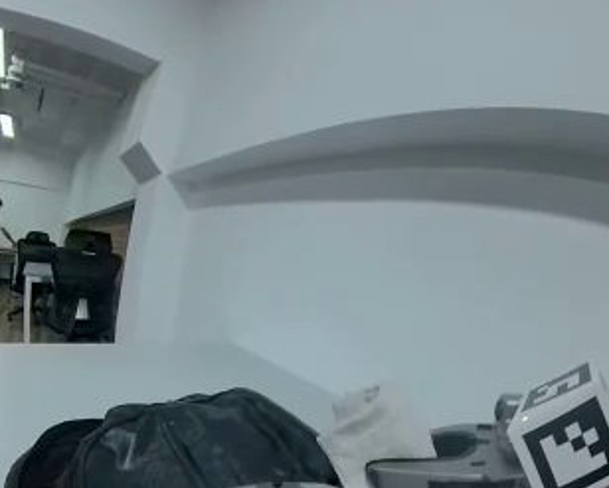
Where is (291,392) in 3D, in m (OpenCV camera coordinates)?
(-0.031, 0.398, 0.737)

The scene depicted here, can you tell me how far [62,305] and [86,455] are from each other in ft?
7.12

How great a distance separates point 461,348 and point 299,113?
2.624ft

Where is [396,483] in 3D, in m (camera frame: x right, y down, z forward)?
(0.077, 0.176, 0.175)

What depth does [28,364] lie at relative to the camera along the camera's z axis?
48.2 centimetres

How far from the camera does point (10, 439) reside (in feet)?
0.80

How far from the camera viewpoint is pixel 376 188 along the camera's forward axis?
906 mm

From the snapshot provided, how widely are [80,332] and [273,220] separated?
1.78m

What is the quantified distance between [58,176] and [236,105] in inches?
215.15

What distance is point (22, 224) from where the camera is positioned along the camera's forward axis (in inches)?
165.91

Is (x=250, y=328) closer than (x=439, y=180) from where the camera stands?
No

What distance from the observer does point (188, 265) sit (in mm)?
1522

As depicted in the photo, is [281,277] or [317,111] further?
[281,277]

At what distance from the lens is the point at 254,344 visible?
3.512 feet

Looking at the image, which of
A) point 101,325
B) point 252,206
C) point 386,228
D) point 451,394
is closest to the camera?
point 451,394

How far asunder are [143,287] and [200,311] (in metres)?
0.38

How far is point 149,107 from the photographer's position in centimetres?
149.8

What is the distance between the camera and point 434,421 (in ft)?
2.00

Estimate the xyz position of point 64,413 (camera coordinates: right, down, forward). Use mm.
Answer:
(-411, 259, 353)

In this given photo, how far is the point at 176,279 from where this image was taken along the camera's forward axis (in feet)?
5.17

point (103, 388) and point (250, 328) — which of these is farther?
point (250, 328)

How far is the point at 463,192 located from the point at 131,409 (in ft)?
2.76

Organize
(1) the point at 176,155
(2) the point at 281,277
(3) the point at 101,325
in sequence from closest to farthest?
(2) the point at 281,277, (1) the point at 176,155, (3) the point at 101,325
